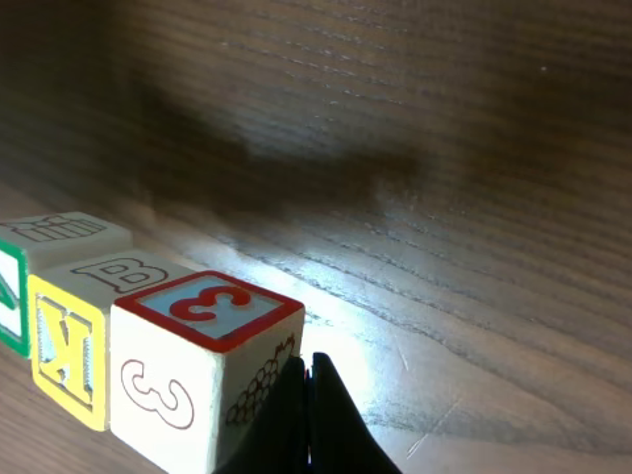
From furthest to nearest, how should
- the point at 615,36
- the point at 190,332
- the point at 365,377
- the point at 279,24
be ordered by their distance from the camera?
1. the point at 365,377
2. the point at 279,24
3. the point at 615,36
4. the point at 190,332

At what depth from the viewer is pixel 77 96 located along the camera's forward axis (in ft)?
0.549

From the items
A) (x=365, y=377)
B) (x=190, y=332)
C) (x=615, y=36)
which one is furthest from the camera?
(x=365, y=377)

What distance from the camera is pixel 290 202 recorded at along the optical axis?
15.4cm

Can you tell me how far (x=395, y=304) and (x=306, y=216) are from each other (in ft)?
0.146

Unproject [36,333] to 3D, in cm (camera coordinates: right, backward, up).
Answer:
(-7.2, -10.6, -2.5)

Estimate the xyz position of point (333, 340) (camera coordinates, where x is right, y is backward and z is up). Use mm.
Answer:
(7, -162, -39)

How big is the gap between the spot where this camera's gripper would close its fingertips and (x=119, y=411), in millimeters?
40

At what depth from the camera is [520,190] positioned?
134 millimetres

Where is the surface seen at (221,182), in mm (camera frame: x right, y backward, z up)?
(-35, -159, 21)

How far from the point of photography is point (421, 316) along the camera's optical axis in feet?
0.495

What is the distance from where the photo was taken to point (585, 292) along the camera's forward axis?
13.6cm

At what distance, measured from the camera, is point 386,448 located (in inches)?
6.55

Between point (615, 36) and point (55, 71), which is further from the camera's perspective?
point (55, 71)

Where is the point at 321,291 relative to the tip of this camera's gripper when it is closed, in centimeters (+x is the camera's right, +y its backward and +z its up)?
(0.6, -6.4, 1.4)

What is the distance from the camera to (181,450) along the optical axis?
0.277ft

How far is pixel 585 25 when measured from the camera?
121 mm

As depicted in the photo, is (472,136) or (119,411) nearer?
(119,411)

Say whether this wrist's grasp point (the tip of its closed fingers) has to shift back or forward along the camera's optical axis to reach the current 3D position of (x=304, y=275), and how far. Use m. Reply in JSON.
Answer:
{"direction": "forward", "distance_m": 0.064}

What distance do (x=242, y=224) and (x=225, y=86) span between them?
5.0cm

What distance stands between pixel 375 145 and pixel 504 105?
4.0 cm

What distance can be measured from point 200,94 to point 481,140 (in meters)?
0.098

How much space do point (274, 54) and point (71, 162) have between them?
9.9 centimetres

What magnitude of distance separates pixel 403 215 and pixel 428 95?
39mm

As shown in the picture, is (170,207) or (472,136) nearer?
(472,136)

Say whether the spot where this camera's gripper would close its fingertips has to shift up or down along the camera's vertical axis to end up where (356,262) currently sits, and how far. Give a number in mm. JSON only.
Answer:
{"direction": "up", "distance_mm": 25}

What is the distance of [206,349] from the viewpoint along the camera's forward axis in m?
0.079
